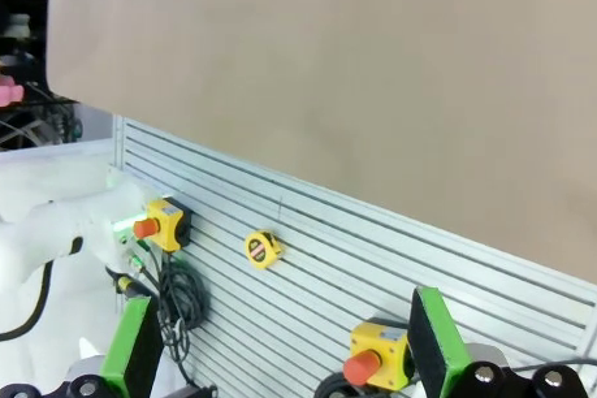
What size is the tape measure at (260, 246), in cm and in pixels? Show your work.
Real size ~ 5.5 cm
Edges: (252, 235), (271, 263)
Apparent size = sqrt((271 - 252)**2 + (263 - 235)**2) = 34 px
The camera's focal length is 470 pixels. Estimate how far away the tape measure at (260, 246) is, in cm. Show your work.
Distance from the camera = focal length * real size / apparent size = 470 * 5.5 / 34 = 76.0 cm
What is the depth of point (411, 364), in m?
0.57
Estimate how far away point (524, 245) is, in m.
0.36
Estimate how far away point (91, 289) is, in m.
2.03
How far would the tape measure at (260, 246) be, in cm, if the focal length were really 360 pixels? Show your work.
Distance from the camera = focal length * real size / apparent size = 360 * 5.5 / 34 = 58.2 cm
